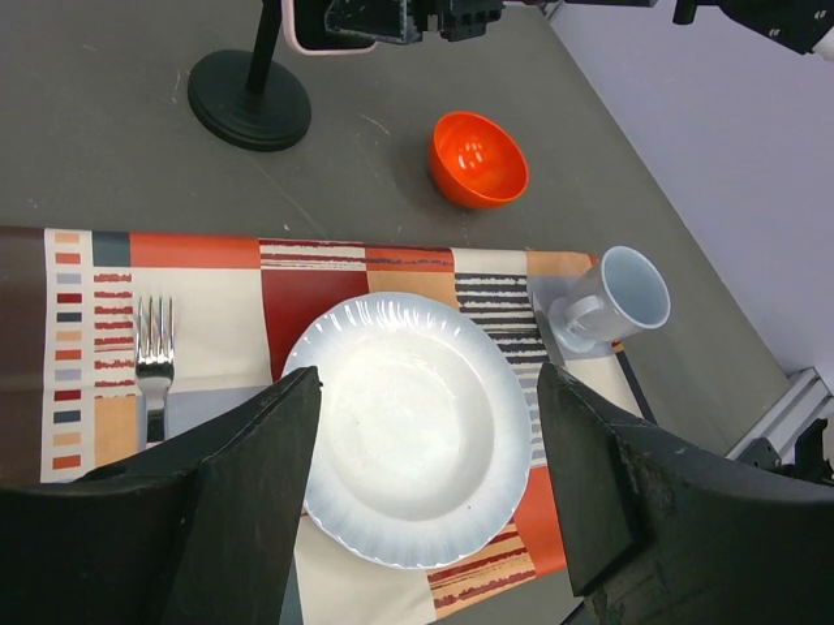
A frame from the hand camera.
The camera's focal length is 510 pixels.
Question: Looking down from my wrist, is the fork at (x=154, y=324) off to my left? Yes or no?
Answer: yes

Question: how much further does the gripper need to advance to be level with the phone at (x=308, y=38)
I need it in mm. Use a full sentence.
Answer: The axial distance from the jaws to the phone at (x=308, y=38) is 282mm.

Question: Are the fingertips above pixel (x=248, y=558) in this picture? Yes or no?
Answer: Yes.

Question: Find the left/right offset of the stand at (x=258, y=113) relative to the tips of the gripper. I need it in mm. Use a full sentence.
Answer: To be in line with the stand at (x=258, y=113), the fingertips should slide 158mm to the left.

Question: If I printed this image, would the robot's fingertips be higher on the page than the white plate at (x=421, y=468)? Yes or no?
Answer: Yes.

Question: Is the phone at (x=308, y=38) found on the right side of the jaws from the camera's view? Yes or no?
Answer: no

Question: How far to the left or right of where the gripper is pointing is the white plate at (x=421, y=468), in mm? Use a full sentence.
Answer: To be in line with the white plate at (x=421, y=468), the fingertips should slide 3mm to the left.

